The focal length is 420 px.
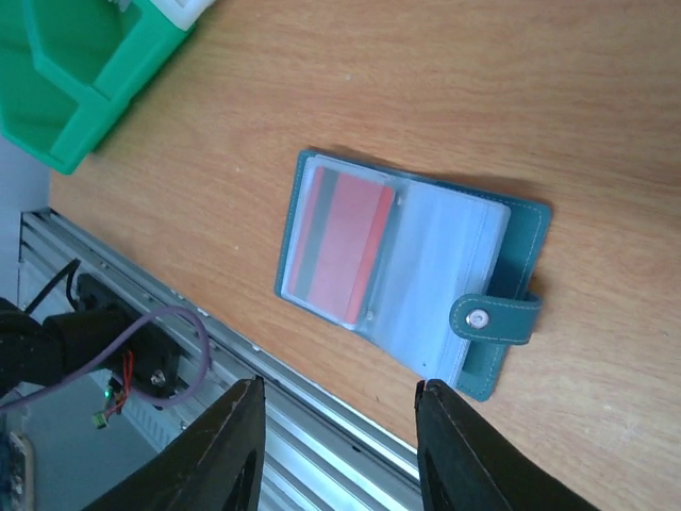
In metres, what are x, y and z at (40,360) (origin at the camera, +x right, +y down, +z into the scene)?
(-0.247, 0.090, 0.344)

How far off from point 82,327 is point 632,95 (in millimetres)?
439

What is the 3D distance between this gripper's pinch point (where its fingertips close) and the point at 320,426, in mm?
222

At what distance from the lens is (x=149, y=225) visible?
0.405 m

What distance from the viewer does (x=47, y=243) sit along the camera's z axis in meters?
0.562

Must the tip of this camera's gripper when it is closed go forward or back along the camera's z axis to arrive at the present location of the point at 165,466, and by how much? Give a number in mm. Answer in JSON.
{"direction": "back", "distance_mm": 37}

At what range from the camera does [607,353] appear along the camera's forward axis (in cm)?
18.4

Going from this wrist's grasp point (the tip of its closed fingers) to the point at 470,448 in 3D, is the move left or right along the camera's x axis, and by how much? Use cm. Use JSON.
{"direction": "right", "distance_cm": 1.9}

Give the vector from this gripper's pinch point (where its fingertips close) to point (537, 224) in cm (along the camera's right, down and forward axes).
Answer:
(9.2, -4.7, 9.7)

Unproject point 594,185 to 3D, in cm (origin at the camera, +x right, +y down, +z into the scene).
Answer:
(11.3, -2.9, 18.3)

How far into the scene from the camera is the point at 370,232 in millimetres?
239

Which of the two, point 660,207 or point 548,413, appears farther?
point 548,413

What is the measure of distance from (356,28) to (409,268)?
149 millimetres

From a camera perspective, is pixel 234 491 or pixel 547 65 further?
pixel 547 65

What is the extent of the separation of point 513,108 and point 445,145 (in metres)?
0.037

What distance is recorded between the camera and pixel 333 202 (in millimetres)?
252

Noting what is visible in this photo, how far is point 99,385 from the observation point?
0.481 m

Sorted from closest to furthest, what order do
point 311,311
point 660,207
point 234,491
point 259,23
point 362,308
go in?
point 234,491, point 660,207, point 362,308, point 311,311, point 259,23

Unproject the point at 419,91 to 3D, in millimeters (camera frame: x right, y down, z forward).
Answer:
(45, -89, 229)

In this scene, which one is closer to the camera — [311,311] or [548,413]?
[548,413]

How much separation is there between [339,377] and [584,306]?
0.500 feet

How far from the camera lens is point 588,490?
0.630 ft

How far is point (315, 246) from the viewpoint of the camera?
0.262 m

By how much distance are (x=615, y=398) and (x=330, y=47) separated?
246mm

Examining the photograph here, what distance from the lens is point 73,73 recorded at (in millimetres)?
348

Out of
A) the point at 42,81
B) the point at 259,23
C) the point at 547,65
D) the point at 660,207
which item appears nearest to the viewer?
the point at 660,207

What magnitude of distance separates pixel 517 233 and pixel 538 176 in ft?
0.095
